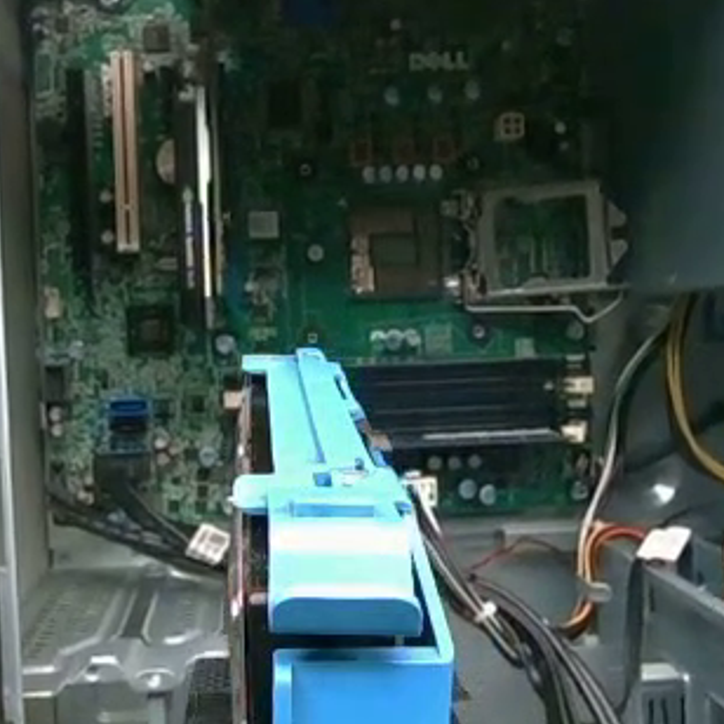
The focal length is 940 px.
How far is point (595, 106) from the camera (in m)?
0.413
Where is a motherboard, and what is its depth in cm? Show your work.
Position in the image: (273, 175)
Endpoints: (42, 257), (608, 237)
Span in the image = sqrt((608 - 42)**2 + (257 - 237)**2) = 566 px
True span ~ 24.4 cm
Depth = focal length * true span / span in the image = 940 * 24.4 / 566 = 40.5 cm
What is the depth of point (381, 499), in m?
0.120
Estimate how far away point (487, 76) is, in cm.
41.3
